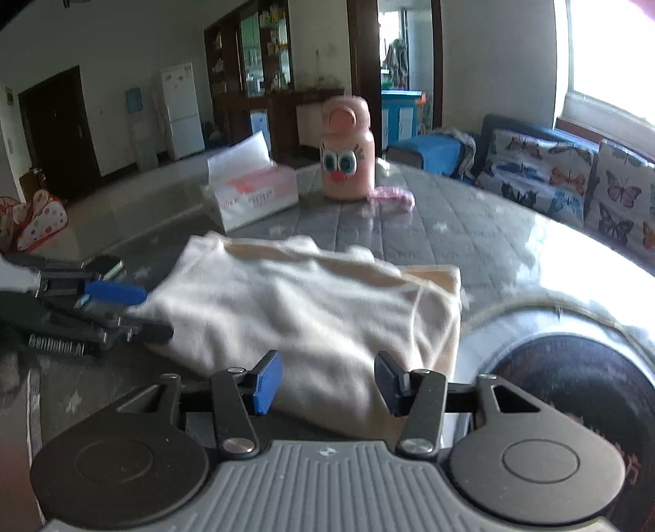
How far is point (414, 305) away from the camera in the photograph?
22.3cm

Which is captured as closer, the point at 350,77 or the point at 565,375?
the point at 565,375

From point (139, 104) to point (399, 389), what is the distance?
489.1 cm

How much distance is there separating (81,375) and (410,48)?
177.45 inches

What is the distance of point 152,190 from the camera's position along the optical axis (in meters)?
3.00

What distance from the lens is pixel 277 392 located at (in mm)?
180

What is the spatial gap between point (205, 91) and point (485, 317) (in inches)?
194.19

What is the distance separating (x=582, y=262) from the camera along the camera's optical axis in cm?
30.0

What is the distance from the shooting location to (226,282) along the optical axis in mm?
265

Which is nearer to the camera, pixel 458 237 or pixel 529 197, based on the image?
pixel 458 237

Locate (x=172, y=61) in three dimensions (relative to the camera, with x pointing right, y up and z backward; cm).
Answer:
(-229.7, 327.4, -313.1)

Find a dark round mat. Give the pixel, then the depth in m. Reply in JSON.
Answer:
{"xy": [573, 393], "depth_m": 0.170}

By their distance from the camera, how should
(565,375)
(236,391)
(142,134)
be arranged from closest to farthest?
(236,391) < (565,375) < (142,134)

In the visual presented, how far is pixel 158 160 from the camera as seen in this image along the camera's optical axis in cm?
376.3

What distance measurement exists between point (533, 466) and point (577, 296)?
0.32 metres

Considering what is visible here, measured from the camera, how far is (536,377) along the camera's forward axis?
0.19 metres

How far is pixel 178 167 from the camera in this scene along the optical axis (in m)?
3.58

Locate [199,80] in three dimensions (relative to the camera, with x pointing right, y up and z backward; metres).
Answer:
(-1.942, 3.049, -3.509)
